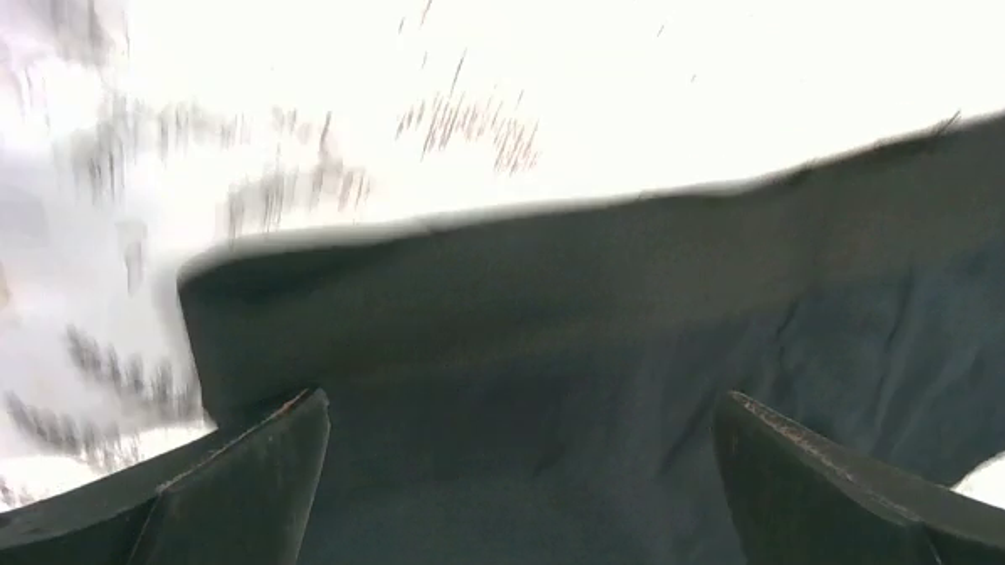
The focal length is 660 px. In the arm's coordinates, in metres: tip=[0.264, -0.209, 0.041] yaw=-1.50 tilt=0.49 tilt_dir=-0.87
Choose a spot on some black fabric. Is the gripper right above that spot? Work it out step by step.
Black fabric: at (521, 513)
Going straight down, the gripper lands at: (485, 353)
Offset right in the image: about 0.009 m
Offset up in the image: about -0.065 m
Image right, in the arm's axes = (cos(yaw), sin(yaw)) = (cos(-1.50), sin(-1.50)) = (0.071, -0.997)
Image up, in the arm's axes = (-sin(yaw), cos(yaw)) = (0.997, 0.071)
Move = offset right * image right + offset up * image up = 0.009 * (0.071, -0.997) + (-0.065) * (0.997, 0.071) = (-0.064, -0.014) m
New position = tip + move = (0.264, -0.209) + (-0.064, -0.014) = (0.200, -0.223) m
Distance to move = sqrt((-0.064)^2 + (-0.014)^2) = 0.066 m
Lined up (within 0.02 m)? 0.066 >= 0.02, so no
